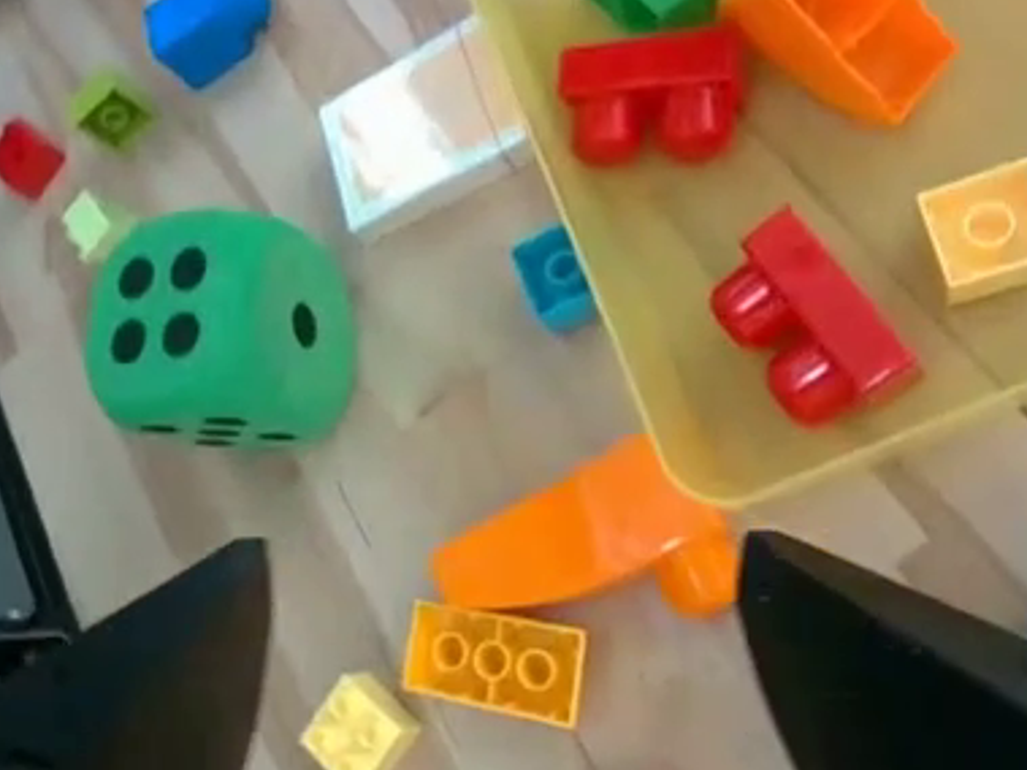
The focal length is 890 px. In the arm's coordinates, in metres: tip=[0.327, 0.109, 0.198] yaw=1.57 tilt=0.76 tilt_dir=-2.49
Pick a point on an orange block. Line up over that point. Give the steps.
Orange block: pixel (611, 524)
Going straight down, the gripper lands at: (792, 616)
Gap right in the picture ≈ -0.048 m
Gap up in the picture ≈ 0.030 m
Picture right, in the arm's axes = (cos(yaw), sin(yaw)) = (cos(1.57), sin(1.57)) = (0.001, 1.000)
Picture up, in the arm's axes = (-sin(yaw), cos(yaw)) = (-1.000, 0.001)
Move = gap right · picture right + gap up · picture up = -0.048 · (0.001, 1.000) + 0.030 · (-1.000, 0.001) = (-0.030, -0.048) m
Target = tip + move = (0.327, 0.109) + (-0.030, -0.048) = (0.297, 0.061) m
Distance to move = √((-0.030)² + (-0.048)²) = 0.057 m
Lined up before moving (within 0.02 m)? 0.057 ≥ 0.02, so no
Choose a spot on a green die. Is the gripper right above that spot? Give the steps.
Green die: pixel (218, 348)
Going straight down, the gripper lands at: (792, 616)
Gap right in the picture ≈ -0.168 m
Gap up in the picture ≈ 0.092 m
Picture right, in the arm's axes = (cos(yaw), sin(yaw)) = (cos(1.57), sin(1.57)) = (0.001, 1.000)
Picture up, in the arm's axes = (-sin(yaw), cos(yaw)) = (-1.000, 0.001)
Move = gap right · picture right + gap up · picture up = -0.168 · (0.001, 1.000) + 0.092 · (-1.000, 0.001) = (-0.092, -0.168) m
Target = tip + move = (0.327, 0.109) + (-0.092, -0.168) = (0.235, -0.059) m
Distance to move = √((-0.092)² + (-0.168)²) = 0.192 m
Lined up (within 0.02 m)? 0.192 ≥ 0.02, so no
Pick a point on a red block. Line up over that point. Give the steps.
Red block: pixel (657, 82)
Going straight down, the gripper lands at: (792, 616)
Gap right in the picture ≈ -0.024 m
Gap up in the picture ≈ 0.182 m
Picture right, in the arm's axes = (cos(yaw), sin(yaw)) = (cos(1.57), sin(1.57)) = (0.001, 1.000)
Picture up, in the arm's axes = (-sin(yaw), cos(yaw)) = (-1.000, 0.001)
Move = gap right · picture right + gap up · picture up = -0.024 · (0.001, 1.000) + 0.182 · (-1.000, 0.001) = (-0.182, -0.024) m
Target = tip + move = (0.327, 0.109) + (-0.182, -0.024) = (0.145, 0.085) m
Distance to move = √((-0.182)² + (-0.024)²) = 0.184 m
Lined up before moving (within 0.02 m)? 0.184 ≥ 0.02, so no
